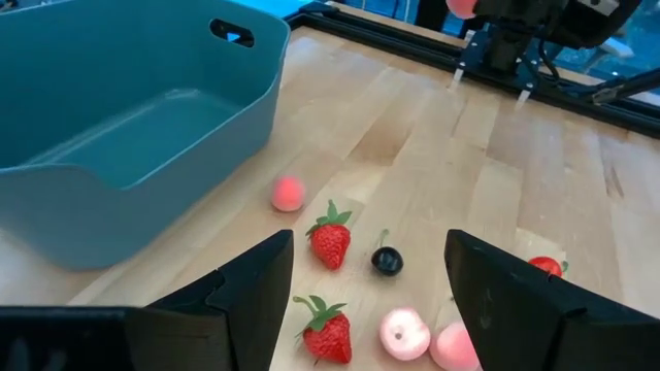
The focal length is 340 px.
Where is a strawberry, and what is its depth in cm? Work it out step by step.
Location: (326, 333)
Edges: (302, 334), (348, 323)
Apparent size = √((348 − 302)² + (334 − 323)²) = 47 px
True size ≈ 3.0 cm
Depth = focal length × true size / apparent size = 340 × 3.0 / 47 = 21.7 cm
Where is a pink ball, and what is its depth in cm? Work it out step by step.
Location: (287, 200)
Edges: (288, 176), (288, 211)
Apparent size = 211 − 176 = 35 px
True size ≈ 3.2 cm
Depth = focal length × true size / apparent size = 340 × 3.2 / 35 = 31.1 cm
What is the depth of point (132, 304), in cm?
23.3
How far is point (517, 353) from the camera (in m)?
0.07
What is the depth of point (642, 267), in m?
0.31
